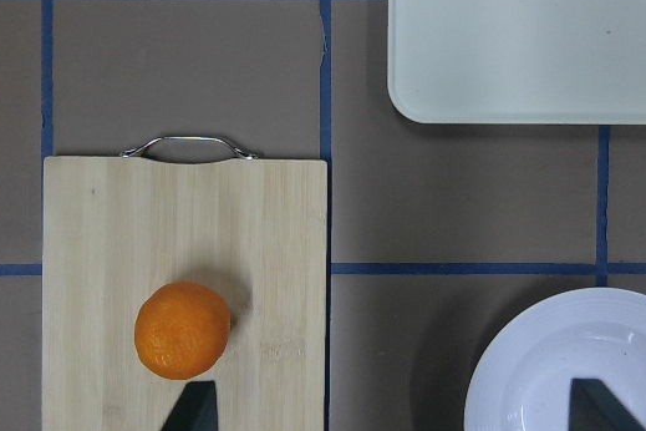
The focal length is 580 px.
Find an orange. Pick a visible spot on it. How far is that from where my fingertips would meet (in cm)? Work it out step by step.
Where the fingertips would meet: pixel (387, 395), depth ~ 16.0 cm
Orange: pixel (182, 331), depth ~ 42.4 cm
Ahead = object depth - fingertip depth = 42.4 - 16.0 = 26.4 cm
Right of the fingertips ~ -13.0 cm
Down from the fingertips ~ 4.8 cm
Distance = sqrt(ahead**2 + right**2 + down**2) = sqrt(26.4**2 + (-13.0)**2 + 4.8**2) = 29.8 cm
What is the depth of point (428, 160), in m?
0.50
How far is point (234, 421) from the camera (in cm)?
49.5
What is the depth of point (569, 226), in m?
0.50
